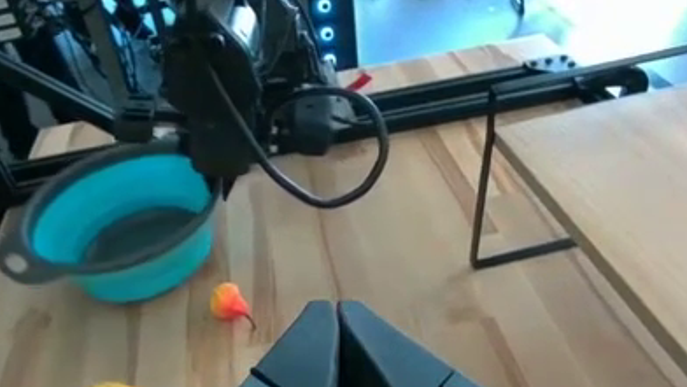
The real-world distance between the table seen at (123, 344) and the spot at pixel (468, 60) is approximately 60 cm.
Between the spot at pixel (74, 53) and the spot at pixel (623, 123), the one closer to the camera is the spot at pixel (623, 123).
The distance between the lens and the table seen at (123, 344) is 49 cm.
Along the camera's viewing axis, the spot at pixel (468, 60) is 84 cm out.
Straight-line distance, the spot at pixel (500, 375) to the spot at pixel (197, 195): 35 cm.
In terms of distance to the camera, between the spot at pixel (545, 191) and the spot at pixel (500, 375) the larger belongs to the spot at pixel (500, 375).
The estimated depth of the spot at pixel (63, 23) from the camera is 161 cm.
